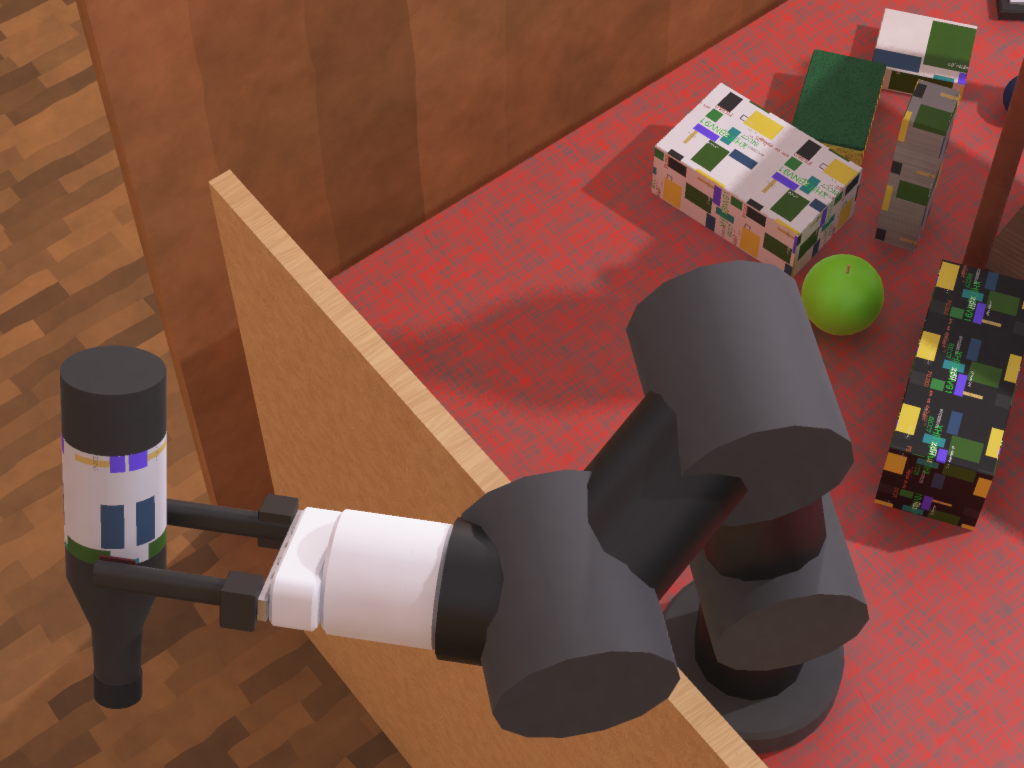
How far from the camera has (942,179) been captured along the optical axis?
1.82 meters

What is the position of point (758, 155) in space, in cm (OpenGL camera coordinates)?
(21.4, 19.8, -175.4)

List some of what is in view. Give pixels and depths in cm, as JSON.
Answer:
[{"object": "box", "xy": [917, 164], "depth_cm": 168.5}]

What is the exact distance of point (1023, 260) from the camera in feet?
5.76

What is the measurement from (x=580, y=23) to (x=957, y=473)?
71.9 centimetres

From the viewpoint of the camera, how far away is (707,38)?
2249 mm

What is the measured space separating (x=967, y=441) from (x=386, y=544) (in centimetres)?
58.7

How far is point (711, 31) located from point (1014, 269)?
0.61 metres

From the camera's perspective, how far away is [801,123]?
1.81 m

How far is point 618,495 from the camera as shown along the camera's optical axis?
1.16 meters

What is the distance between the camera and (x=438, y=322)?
1741 mm

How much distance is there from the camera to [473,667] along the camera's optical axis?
1.72 meters

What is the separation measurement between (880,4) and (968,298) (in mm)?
418

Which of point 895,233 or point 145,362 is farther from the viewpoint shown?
point 895,233

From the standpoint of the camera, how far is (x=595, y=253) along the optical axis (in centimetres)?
178.0

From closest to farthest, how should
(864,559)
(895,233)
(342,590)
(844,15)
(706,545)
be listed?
1. (342,590)
2. (706,545)
3. (864,559)
4. (895,233)
5. (844,15)

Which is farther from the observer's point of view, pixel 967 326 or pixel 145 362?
pixel 967 326

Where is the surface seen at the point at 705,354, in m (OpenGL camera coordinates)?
(0.113, 0.017, -1.175)
